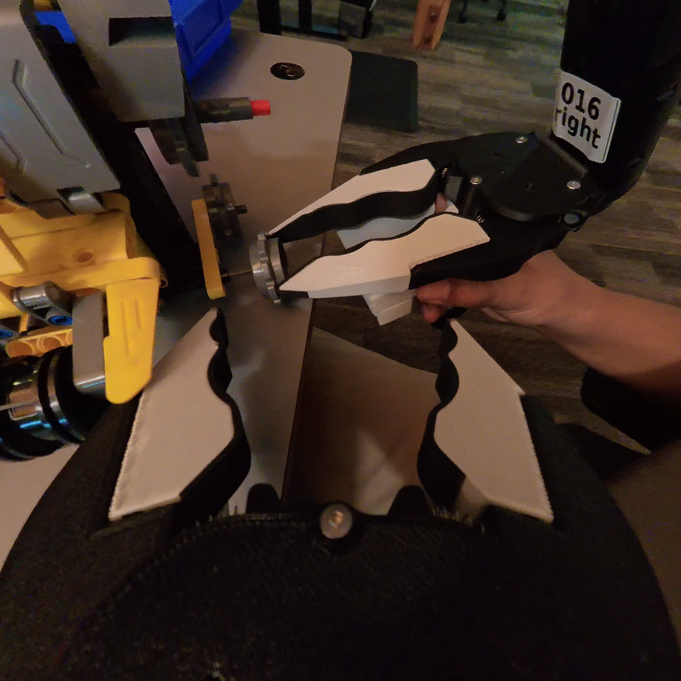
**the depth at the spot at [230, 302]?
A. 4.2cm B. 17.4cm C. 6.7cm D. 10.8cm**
B. 17.4cm

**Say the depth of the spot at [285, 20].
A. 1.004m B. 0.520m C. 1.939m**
C. 1.939m

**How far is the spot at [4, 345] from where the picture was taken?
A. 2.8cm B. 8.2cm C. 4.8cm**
B. 8.2cm

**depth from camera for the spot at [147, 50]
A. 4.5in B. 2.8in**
B. 2.8in

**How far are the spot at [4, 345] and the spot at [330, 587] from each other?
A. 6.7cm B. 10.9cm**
B. 10.9cm

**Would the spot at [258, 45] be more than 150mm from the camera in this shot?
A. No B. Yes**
B. Yes

